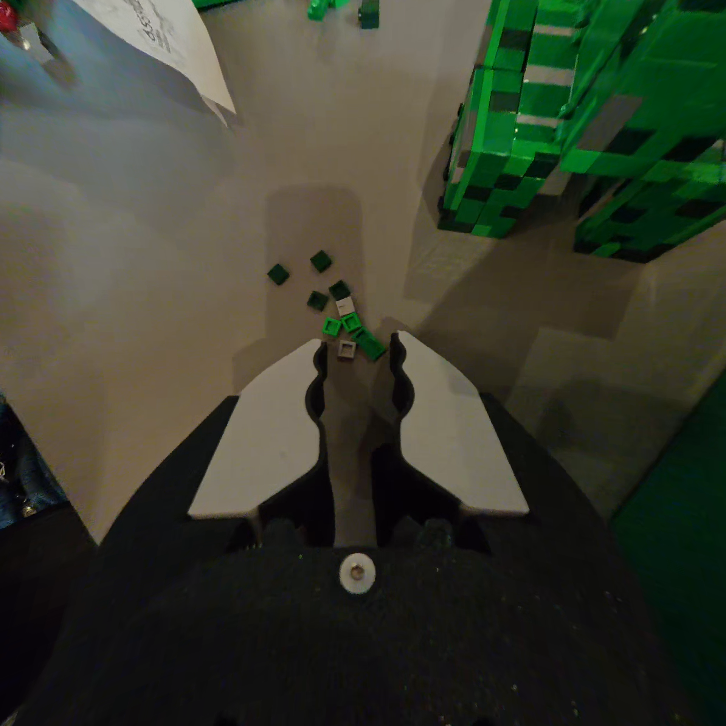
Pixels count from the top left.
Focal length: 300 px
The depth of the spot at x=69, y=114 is 176 mm.
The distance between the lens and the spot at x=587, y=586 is 52 mm.
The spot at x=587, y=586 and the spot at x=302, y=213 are 172 mm apart.
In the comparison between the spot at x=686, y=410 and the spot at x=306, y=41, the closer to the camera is the spot at x=686, y=410.
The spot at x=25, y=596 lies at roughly 153 mm from the camera.
